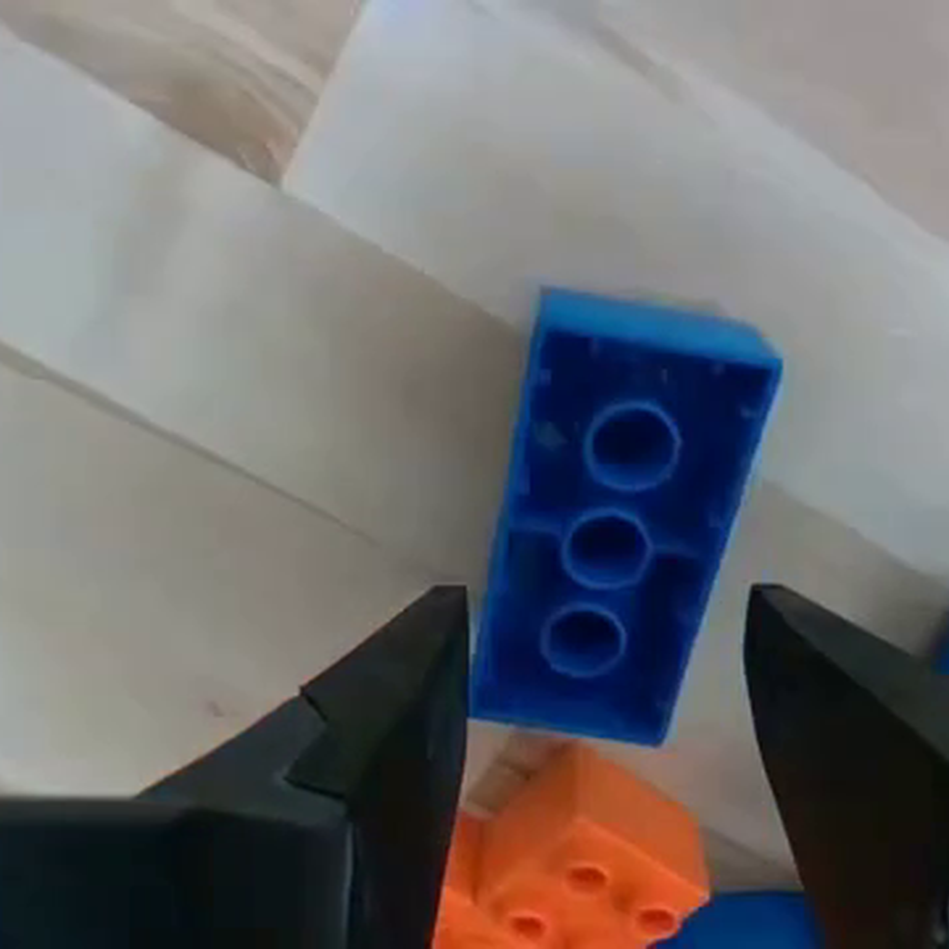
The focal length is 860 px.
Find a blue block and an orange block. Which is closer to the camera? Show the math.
Blue block: pixel (652, 378), depth ~ 11.2 cm
Orange block: pixel (594, 871), depth ~ 15.4 cm
Comparison: 11.2 < 15.4
Closer: blue block
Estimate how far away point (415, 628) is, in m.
0.09
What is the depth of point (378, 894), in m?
0.07
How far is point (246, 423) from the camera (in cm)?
13.8
